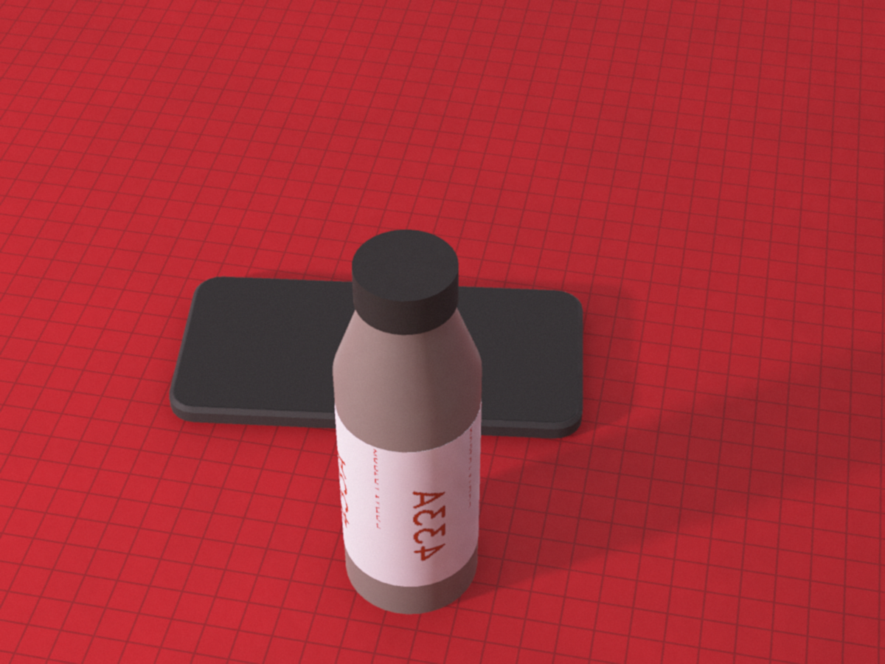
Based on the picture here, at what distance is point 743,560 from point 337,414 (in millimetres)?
155

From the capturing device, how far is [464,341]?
0.47 m

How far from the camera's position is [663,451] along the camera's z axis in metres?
0.59

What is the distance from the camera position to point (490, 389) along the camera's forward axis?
0.60 m

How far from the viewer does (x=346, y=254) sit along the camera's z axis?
0.66 meters

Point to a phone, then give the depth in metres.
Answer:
(302,327), 0.619 metres

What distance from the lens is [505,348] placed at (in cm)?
61.1

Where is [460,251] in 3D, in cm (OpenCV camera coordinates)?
(0.7, -3.2, 66.2)

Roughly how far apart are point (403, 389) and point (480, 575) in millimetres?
107

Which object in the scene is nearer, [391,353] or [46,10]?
[391,353]

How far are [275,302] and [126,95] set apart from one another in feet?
0.54

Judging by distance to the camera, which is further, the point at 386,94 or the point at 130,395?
the point at 386,94

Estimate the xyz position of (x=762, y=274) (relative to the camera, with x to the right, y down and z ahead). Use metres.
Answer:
(0.128, -0.023, 0.653)

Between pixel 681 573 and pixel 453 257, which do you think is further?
pixel 681 573

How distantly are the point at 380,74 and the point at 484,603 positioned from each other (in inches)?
11.76

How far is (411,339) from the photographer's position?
459mm

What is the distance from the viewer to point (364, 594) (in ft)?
1.76

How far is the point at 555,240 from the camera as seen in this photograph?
667 mm
